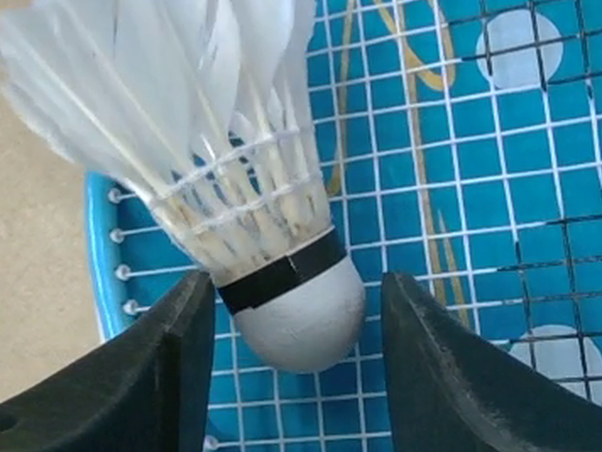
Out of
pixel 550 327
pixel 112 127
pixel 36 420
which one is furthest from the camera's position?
pixel 550 327

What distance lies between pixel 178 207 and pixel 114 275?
0.168 ft

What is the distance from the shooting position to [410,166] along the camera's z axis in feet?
0.53

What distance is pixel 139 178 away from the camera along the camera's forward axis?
13.0cm

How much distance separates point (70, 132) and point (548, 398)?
0.297ft

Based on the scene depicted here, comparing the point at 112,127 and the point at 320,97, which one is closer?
the point at 112,127

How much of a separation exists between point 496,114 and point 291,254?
57mm

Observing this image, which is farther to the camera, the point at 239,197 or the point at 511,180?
the point at 511,180

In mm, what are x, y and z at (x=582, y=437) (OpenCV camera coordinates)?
(26, 20, 69)

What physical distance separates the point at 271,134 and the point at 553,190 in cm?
6.2

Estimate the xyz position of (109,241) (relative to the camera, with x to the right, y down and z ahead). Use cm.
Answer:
(-4.6, 0.4, 17.6)

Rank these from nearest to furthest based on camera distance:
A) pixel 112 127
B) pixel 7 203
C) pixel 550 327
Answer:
1. pixel 112 127
2. pixel 550 327
3. pixel 7 203

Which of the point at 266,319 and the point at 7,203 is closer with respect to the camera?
the point at 266,319

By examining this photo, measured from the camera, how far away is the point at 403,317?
117 millimetres

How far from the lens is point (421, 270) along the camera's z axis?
15.7cm

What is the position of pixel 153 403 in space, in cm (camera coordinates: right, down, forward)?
(-1.8, 2.1, 8.8)

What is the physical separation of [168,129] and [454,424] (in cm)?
7.3

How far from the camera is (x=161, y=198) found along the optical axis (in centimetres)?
13.1

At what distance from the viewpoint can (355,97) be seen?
0.17 metres

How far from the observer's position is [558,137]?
15.2 centimetres

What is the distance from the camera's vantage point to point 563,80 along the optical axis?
0.499 feet

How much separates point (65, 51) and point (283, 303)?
5.8cm

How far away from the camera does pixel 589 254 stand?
148 mm
